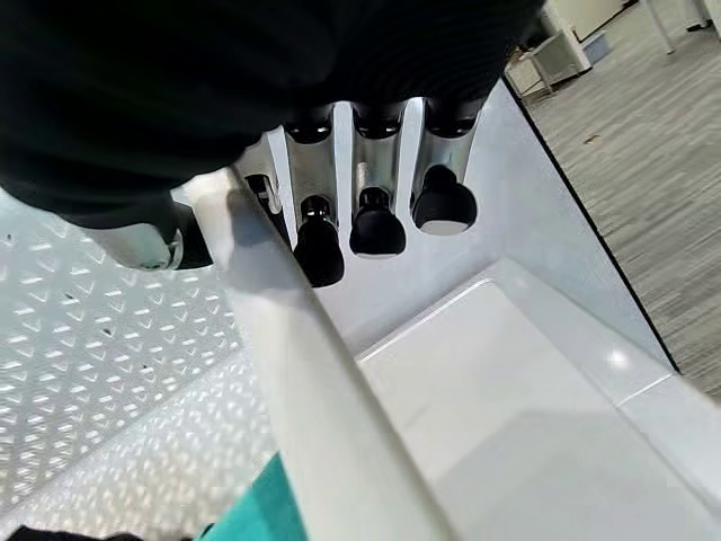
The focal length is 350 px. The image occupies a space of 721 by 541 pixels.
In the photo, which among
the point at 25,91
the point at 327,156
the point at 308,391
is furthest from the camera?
the point at 327,156

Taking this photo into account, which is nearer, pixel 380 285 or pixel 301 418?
pixel 301 418

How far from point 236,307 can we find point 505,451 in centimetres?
22.9

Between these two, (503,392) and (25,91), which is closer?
(25,91)

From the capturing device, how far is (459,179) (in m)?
0.12

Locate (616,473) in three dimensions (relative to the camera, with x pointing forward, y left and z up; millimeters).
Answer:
(184, -142, -97)

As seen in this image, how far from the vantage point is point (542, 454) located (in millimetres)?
216

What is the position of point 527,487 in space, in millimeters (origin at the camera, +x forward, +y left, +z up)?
(208, -108, -117)

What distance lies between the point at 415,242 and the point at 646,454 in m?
0.30

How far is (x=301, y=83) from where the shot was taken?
0.05 meters

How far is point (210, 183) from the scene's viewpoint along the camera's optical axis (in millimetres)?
79

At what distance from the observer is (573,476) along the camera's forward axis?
0.20 metres

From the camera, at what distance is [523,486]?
210 millimetres

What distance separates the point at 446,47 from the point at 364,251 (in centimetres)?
7.6

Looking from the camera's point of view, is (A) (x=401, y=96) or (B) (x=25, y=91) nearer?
(B) (x=25, y=91)

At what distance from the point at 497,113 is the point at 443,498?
37.8cm

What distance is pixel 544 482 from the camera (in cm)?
20.3

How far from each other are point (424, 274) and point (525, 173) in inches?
6.30

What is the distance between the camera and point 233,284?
0.07 meters

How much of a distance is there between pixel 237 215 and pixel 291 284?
2.0 cm

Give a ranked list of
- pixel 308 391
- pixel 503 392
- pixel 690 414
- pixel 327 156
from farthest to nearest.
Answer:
pixel 503 392 → pixel 690 414 → pixel 327 156 → pixel 308 391

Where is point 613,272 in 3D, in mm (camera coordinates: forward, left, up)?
(427, -324, 18)

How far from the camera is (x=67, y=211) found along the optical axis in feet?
0.17
